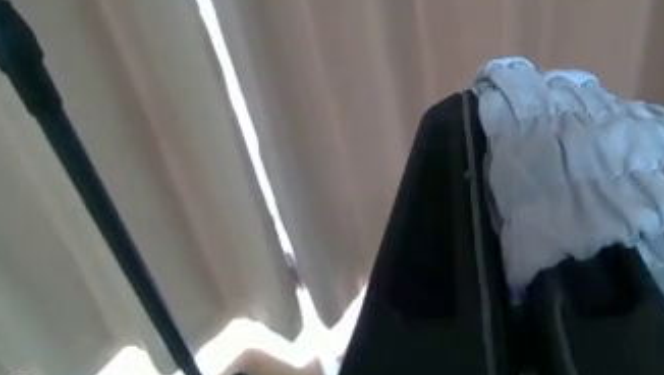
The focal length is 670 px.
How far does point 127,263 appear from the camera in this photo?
2.247 feet

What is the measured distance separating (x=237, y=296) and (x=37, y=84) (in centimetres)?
67.8

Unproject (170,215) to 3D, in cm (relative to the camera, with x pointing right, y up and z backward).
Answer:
(-23.1, -3.7, -102.5)

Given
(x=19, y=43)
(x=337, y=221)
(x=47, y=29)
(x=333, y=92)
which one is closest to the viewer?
(x=19, y=43)

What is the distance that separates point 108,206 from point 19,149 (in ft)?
1.039

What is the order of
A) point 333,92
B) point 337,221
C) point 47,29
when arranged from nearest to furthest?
1. point 47,29
2. point 333,92
3. point 337,221

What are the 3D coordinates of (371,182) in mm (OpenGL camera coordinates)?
(64, 10, -1030)

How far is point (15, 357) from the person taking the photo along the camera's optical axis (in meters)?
1.153

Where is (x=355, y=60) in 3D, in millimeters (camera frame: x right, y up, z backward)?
(33, 169, -873)

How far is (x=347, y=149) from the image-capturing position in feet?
3.242

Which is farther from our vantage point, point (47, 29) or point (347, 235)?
point (347, 235)

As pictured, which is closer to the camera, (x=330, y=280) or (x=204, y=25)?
(x=204, y=25)

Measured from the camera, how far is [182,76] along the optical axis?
0.850 m

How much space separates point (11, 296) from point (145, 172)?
276 millimetres

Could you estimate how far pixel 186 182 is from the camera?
0.988 meters

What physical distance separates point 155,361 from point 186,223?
287 millimetres

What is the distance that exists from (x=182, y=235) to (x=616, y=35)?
71.8 centimetres

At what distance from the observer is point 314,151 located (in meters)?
0.970

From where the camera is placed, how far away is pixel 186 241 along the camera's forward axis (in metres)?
1.065

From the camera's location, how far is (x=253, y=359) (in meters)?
1.209

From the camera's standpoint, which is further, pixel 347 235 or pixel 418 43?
pixel 347 235

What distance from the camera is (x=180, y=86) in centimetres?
86.1

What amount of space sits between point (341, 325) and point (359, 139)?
1.308 feet
